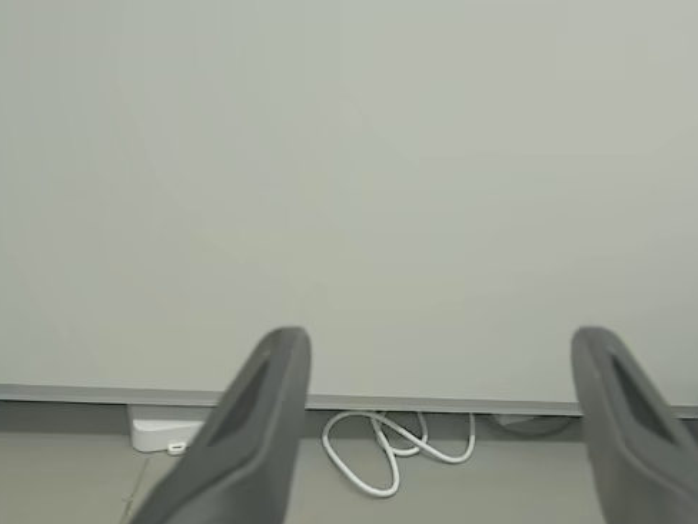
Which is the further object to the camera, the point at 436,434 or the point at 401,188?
the point at 436,434

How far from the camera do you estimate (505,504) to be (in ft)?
2.638

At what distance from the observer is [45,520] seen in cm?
74.3

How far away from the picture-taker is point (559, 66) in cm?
68.5

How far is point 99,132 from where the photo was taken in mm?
704

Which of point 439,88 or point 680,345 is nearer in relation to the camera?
point 439,88

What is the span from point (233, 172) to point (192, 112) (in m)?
0.068

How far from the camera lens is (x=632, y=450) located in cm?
7.0

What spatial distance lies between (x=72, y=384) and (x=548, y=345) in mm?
545

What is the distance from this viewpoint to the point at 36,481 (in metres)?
0.790

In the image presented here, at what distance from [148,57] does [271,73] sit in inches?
4.27

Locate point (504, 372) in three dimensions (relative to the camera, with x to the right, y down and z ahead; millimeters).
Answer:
(192, 137, 839)

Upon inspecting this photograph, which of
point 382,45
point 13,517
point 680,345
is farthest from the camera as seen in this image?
point 680,345

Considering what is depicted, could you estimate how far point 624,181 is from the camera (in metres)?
0.738

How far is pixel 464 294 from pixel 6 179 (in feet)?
1.547

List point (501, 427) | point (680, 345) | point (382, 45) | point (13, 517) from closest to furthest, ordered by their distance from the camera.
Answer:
point (382, 45)
point (13, 517)
point (680, 345)
point (501, 427)

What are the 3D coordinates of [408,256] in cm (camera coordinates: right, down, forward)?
(6.7, -0.5, 76.7)

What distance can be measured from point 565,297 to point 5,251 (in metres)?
0.596

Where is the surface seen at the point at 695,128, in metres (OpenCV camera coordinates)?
(0.375, -0.147, 0.715)

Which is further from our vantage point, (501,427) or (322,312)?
(501,427)

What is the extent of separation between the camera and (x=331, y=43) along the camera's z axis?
0.673 m

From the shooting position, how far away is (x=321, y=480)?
2.691 feet

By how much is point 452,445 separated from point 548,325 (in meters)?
0.209
